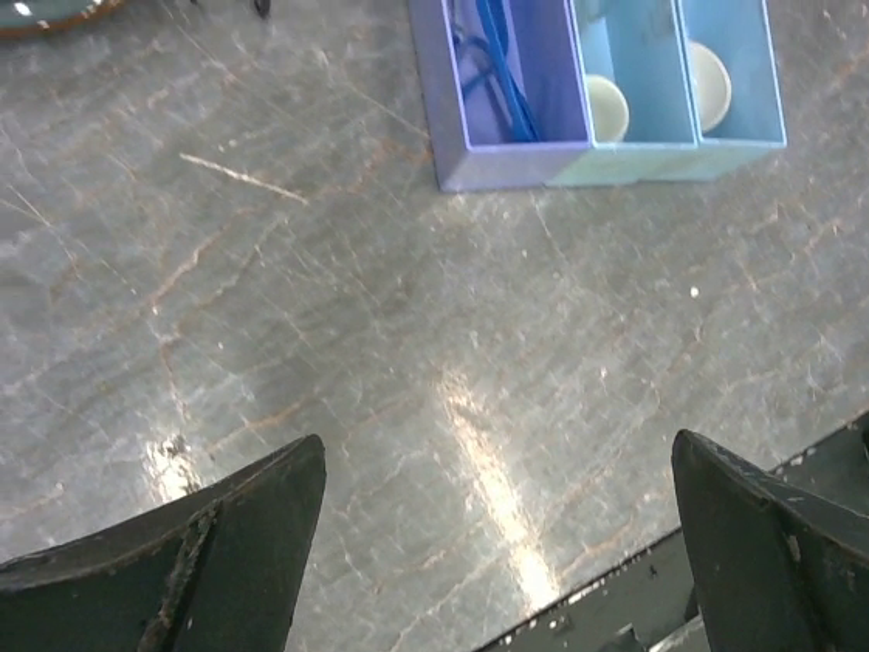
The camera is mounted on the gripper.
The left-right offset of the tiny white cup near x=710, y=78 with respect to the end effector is 14.9 centimeters to the right.
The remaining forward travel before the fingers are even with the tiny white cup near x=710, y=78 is 35.4 centimeters.
